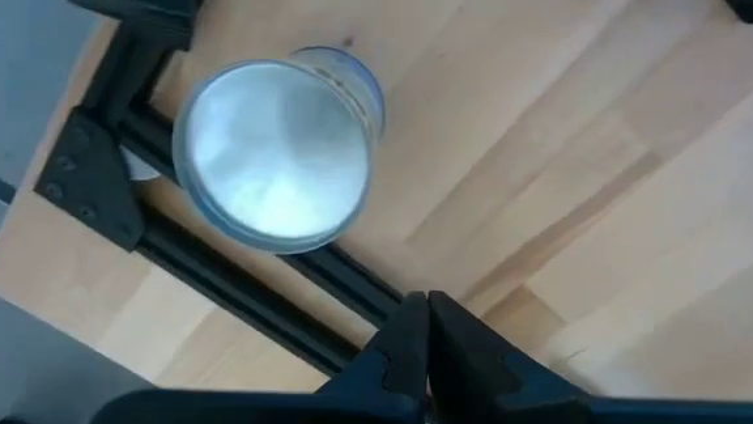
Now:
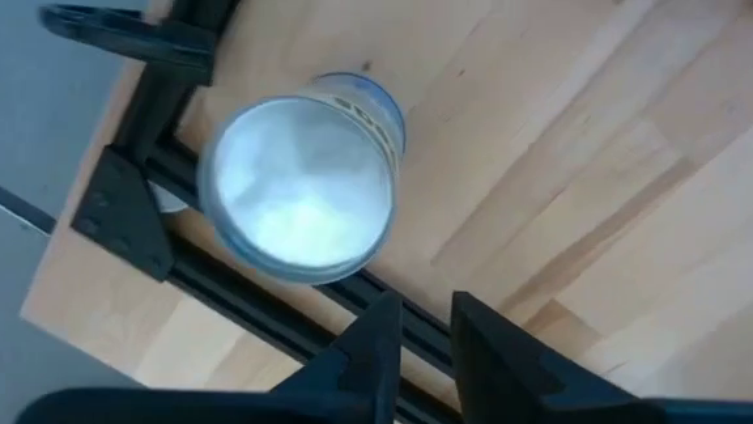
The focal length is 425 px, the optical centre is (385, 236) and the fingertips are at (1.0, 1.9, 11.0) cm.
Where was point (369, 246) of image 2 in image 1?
[341, 220]
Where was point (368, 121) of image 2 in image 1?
[348, 94]
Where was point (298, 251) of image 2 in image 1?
[271, 222]
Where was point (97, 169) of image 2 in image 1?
[64, 131]
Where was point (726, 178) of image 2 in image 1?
[689, 174]
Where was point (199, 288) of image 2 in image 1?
[169, 260]
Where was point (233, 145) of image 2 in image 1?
[209, 108]
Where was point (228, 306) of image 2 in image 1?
[198, 279]
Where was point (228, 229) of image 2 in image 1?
[201, 194]
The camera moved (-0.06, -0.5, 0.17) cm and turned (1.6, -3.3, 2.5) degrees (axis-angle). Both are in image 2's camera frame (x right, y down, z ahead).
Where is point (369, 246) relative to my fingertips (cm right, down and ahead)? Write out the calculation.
Same point in image 1: (341, 220)
Lens distortion: small
Corrected for the turn = (341, 220) rotated by (-1.6, 3.3, -2.5) degrees = (365, 233)
Shift in y = 233 - 246 = -13 px
Pixels from centre = 233 - 236 = -3 px
Depth = (focal length * move down - pixels from centre * move ahead) / shift = (425 * (-0.5) - (-3) * 0.17) / (-13) = (-212.5 - (-0.51)) / (-13) = -211.99 / (-13) = 16.3 cm
Right of the camera = (x - centre x) * depth / focal length = (369 - 385) * 16.3 / 425 = -0.6 cm
Down from the camera = (y - centre y) * depth / focal length = (246 - 236) * 16.3 / 425 = 0.4 cm
Offset = (right, down, depth) - fingertips = (-0.6, 0.4, 16.3) - (1.0, 1.9, 11.0) = (-1.6, -1.5, 5.3) cm
Between the fingers? no
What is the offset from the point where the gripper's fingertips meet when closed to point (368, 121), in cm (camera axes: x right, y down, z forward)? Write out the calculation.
Same point in image 1: (348, 94)
Lens distortion: small
Corrected for the turn = (348, 94) rotated by (-1.6, 3.3, -2.5) degrees = (367, 109)
Shift in y = 109 - 121 = -12 px
Pixels from centre = 109 - 236 = -127 px
Depth = (focal length * move down - pixels from centre * move ahead) / shift = (425 * (-0.5) - (-127) * 0.17) / (-12) = (-212.5 - (-21.59)) / (-12) = -190.91 / (-12) = 15.9 cm
Right of the camera = (x - centre x) * depth / focal length = (368 - 385) * 15.9 / 425 = -0.6 cm
Down from the camera = (y - centre y) * depth / focal length = (121 - 236) * 15.9 / 425 = -4.3 cm
Offset = (right, down, depth) - fingertips = (-0.6, -4.3, 15.9) - (1.0, 1.9, 11.0) = (-1.6, -6.2, 4.9) cm
Between the fingers? no
